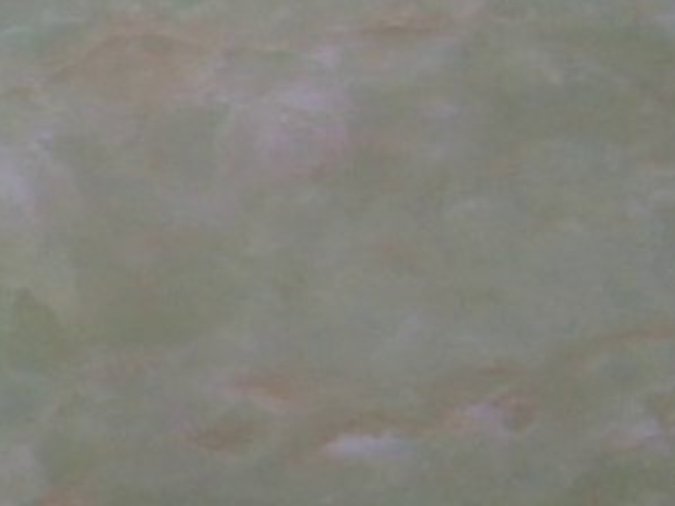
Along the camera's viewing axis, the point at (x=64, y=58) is 23.4 centimeters out.
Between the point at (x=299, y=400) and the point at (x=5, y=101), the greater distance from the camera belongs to the point at (x=5, y=101).
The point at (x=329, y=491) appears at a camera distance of 16.7 centimeters.
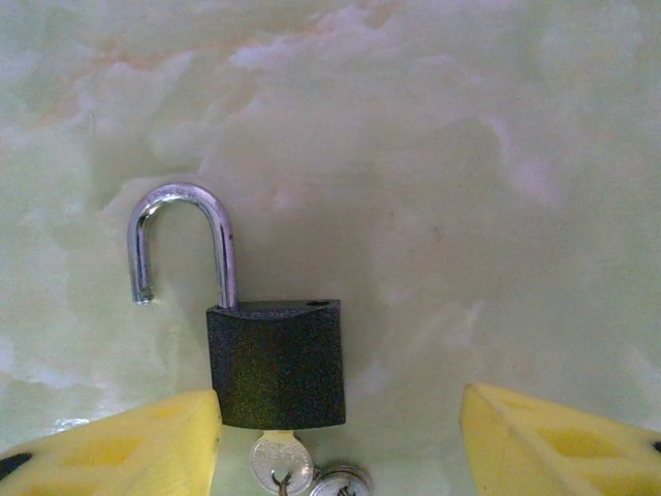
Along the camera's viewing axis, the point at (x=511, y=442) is 7.0 centimeters out.
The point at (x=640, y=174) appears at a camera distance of 10.2 centimeters.
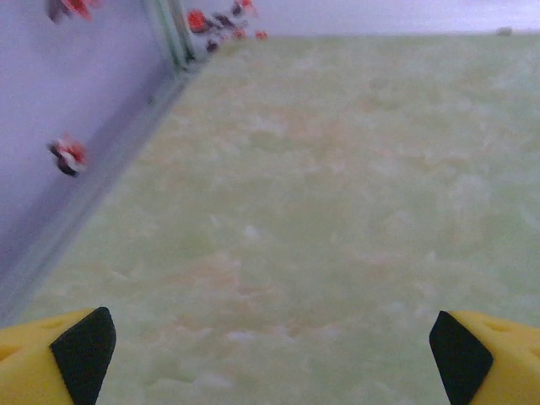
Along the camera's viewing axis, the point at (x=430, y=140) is 26.8 centimeters out.
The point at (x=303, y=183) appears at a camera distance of 25.5 centimeters.
